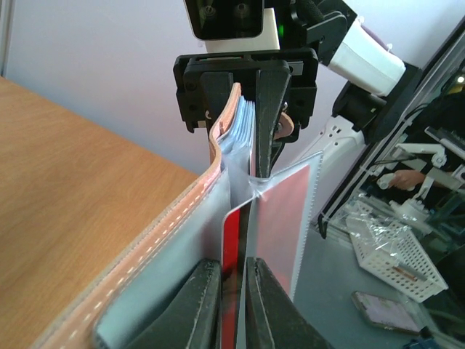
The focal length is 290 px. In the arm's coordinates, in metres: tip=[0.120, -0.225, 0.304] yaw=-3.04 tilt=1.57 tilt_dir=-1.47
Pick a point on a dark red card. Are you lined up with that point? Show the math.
Dark red card: pixel (230, 240)
Going straight down, the gripper lands: below the image
Gap right in the image ≈ -0.006 m
Gap up in the image ≈ 0.002 m
Image right, in the arm's axes = (cos(yaw), sin(yaw)) = (cos(-3.04), sin(-3.04)) = (-0.995, -0.101)
Image up, in the arm's axes = (-sin(yaw), cos(yaw)) = (0.101, -0.995)
Move = gap right * image right + gap up * image up = -0.006 * (-0.995, -0.101) + 0.002 * (0.101, -0.995) = (0.006, -0.001) m
New position = tip + move = (0.120, -0.225) + (0.006, -0.001) = (0.126, -0.226) m
Distance to move = sqrt(0.006^2 + (-0.001)^2) = 0.006 m
Lined up (within 0.02 m)? 0.006 < 0.02, so yes
